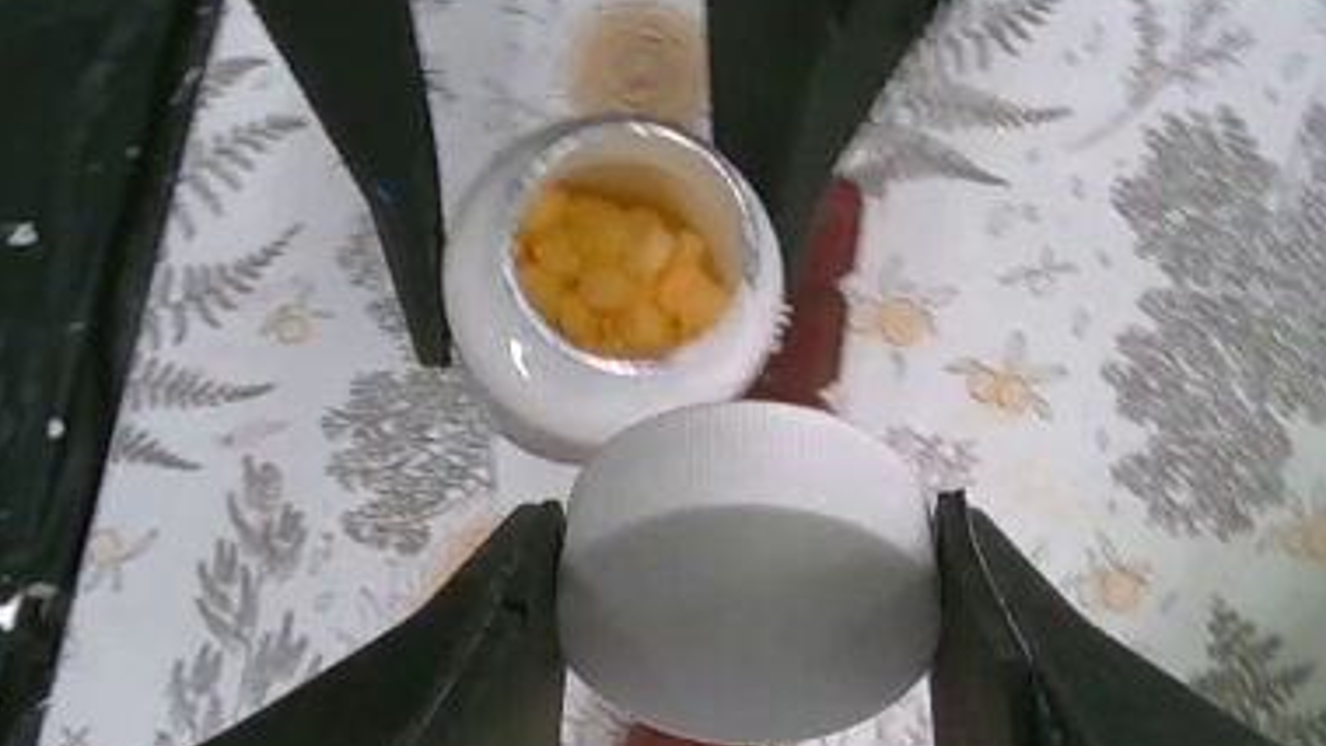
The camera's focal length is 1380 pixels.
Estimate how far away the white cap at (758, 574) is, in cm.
12.9
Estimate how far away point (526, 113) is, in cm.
37.4
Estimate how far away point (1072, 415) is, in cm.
37.7
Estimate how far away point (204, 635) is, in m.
0.351
